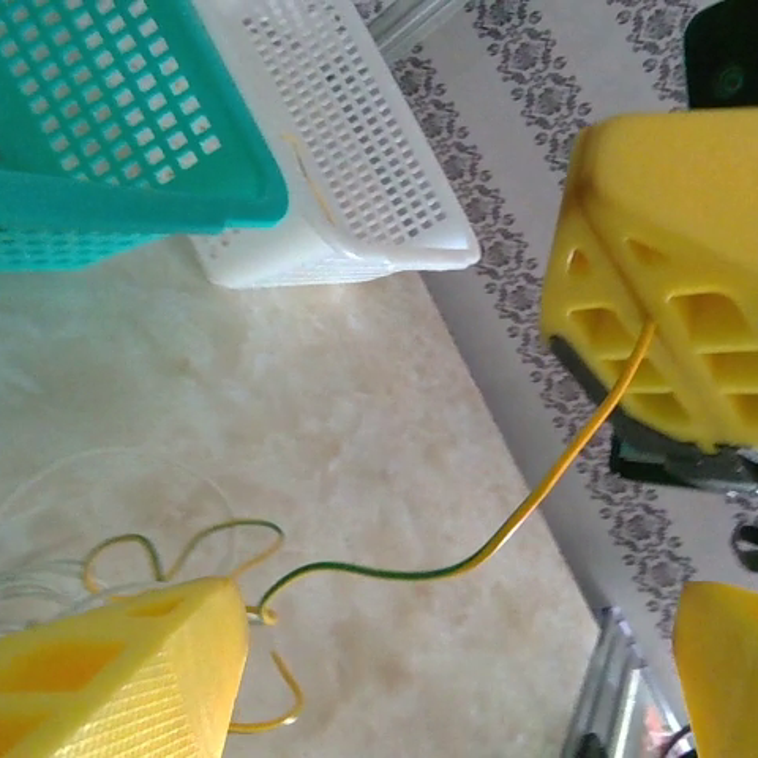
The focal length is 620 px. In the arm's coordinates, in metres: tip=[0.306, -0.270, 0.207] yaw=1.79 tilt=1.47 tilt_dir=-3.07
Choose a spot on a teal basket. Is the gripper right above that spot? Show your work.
Teal basket: pixel (109, 133)
Spot straight below the gripper: left of the image
Error right in the image ≈ -0.102 m, ignoring height (the point only appears right of the landing spot because of the viewpoint)
Error up in the image ≈ 0.255 m
Image right, in the arm's axes = (cos(yaw), sin(yaw)) = (cos(1.79), sin(1.79)) = (-0.217, 0.976)
Image up, in the arm's axes = (-sin(yaw), cos(yaw)) = (-0.976, -0.217)
Move = error right * image right + error up * image up = -0.102 * (-0.217, 0.976) + 0.255 * (-0.976, -0.217) = (-0.227, -0.155) m
Target = tip + move = (0.306, -0.270) + (-0.227, -0.155) = (0.079, -0.425) m
Distance to move = sqrt((-0.227)^2 + (-0.155)^2) = 0.275 m
Lined up (within 0.02 m)? 0.275 >= 0.02, so no
